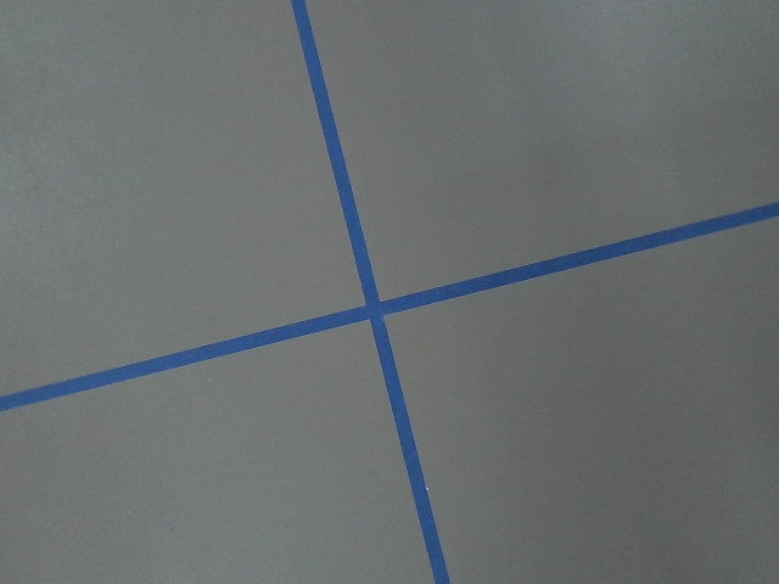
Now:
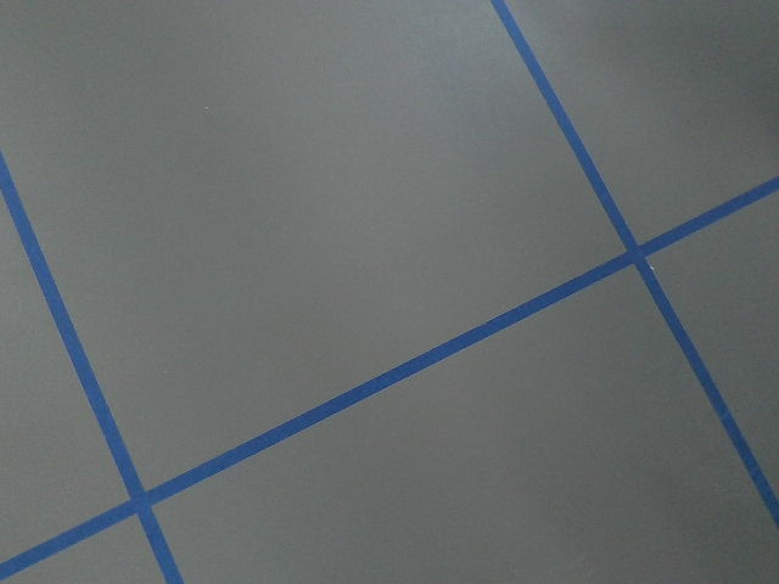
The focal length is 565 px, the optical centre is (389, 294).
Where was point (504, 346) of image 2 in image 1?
[750, 241]
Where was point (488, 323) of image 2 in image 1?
[738, 215]
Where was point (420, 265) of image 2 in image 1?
[680, 143]
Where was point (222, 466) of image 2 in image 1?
[451, 296]
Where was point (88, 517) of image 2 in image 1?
[321, 315]
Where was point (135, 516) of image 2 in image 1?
[368, 321]
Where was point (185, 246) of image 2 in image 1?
[451, 78]
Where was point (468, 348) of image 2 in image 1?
[712, 236]
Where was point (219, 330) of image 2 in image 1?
[470, 166]
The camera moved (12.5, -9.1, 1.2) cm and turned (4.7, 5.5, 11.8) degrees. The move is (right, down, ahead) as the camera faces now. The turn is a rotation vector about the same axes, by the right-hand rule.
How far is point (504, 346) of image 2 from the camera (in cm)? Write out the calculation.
Same point in image 1: (750, 241)
Lens distortion: small
Without the rotation = (750, 241) rotated by (-4.7, -5.5, -11.8) degrees = (663, 226)
Disparity in x = 663 - 504 = 159 px
Pixels from centre = 663 - 389 = 274 px
Depth = (focal length · move right - pixels from centre · move ahead) / disparity = (565 · 12.5 - 274 · 1.2) / 159 = (7062.5 - 328.8) / 159 = 6733.7 / 159 = 42.4 cm
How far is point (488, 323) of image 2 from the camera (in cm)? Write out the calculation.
Same point in image 1: (738, 215)
Lens distortion: small
Without the rotation = (738, 215) rotated by (-4.7, -5.5, -11.8) degrees = (647, 204)
Disparity in x = 647 - 488 = 159 px
Pixels from centre = 647 - 389 = 258 px
Depth = (focal length · move right - pixels from centre · move ahead) / disparity = (565 · 12.5 - 258 · 1.2) / 159 = (7062.5 - 309.6) / 159 = 6752.9 / 159 = 42.5 cm
